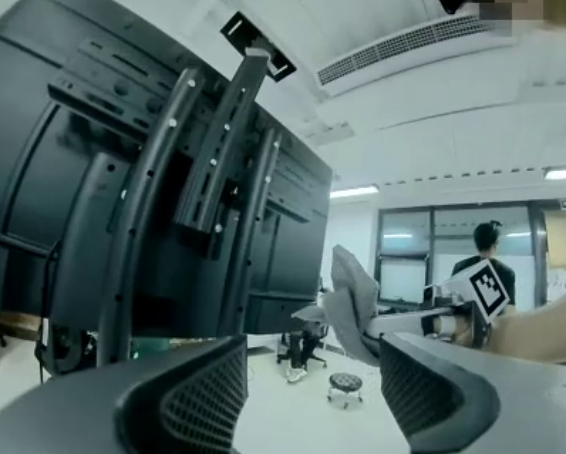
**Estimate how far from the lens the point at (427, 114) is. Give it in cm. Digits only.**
146

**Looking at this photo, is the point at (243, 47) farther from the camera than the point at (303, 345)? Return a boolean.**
False

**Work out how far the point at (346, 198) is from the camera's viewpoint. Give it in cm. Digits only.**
395

